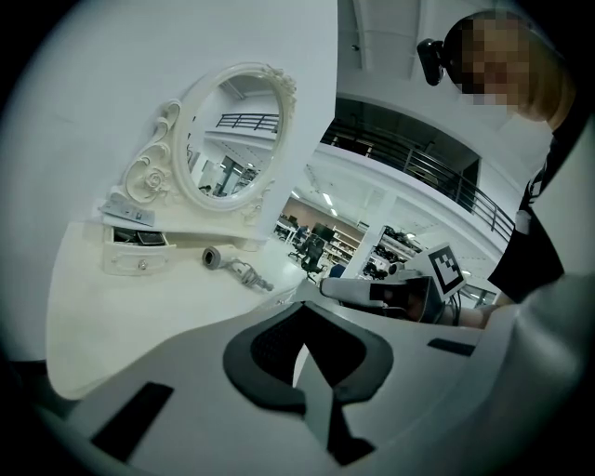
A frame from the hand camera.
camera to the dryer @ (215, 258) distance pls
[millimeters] Depth: 407 mm.
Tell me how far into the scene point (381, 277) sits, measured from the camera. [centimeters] Maybe 265 cm.
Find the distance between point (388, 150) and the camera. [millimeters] Roughly 2693 mm.
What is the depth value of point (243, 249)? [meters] It's about 0.70 m away.
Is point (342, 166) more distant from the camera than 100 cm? Yes
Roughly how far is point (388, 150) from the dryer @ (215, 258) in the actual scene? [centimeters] Estimated: 388 cm.
